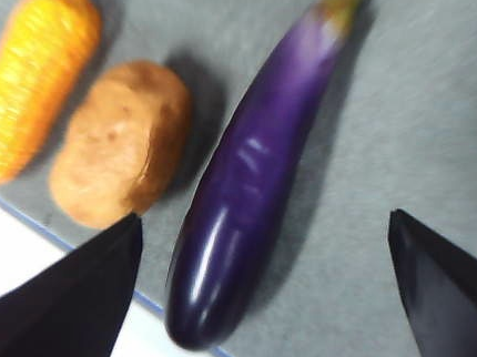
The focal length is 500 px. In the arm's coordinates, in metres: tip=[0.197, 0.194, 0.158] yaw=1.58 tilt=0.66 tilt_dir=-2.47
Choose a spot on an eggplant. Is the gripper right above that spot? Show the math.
Eggplant: at (251, 177)
Going straight down, the gripper lands at: (385, 204)
Error right in the picture: about -0.051 m
Error up in the picture: about 0.012 m
Picture right, in the arm's axes = (cos(yaw), sin(yaw)) = (cos(1.58), sin(1.58)) = (-0.009, 1.000)
Picture up, in the arm's axes = (-sin(yaw), cos(yaw)) = (-1.000, -0.009)
Move = error right * picture right + error up * picture up = -0.051 * (-0.009, 1.000) + 0.012 * (-1.000, -0.009) = (-0.012, -0.051) m
Target = tip + move = (0.197, 0.194) + (-0.012, -0.051) = (0.185, 0.143) m
Distance to move = sqrt((-0.012)^2 + (-0.051)^2) = 0.052 m
Lined up (within 0.02 m)? 0.052 >= 0.02, so no
